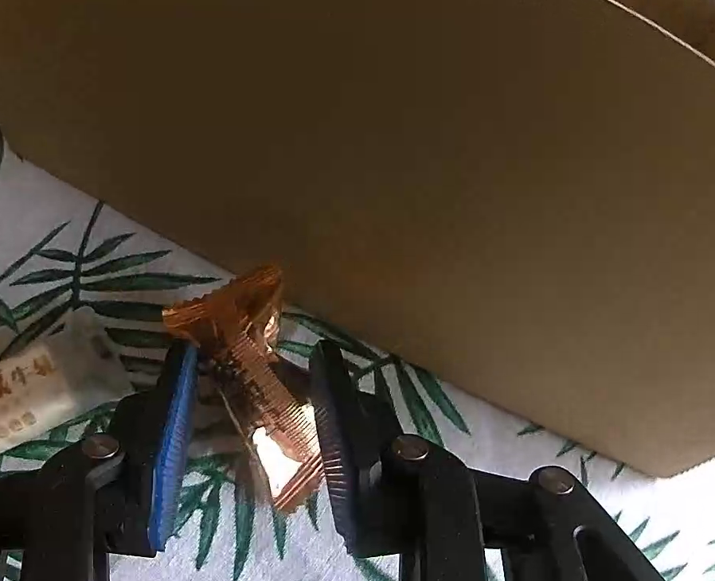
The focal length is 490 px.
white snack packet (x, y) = (16, 405)
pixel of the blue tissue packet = not visible
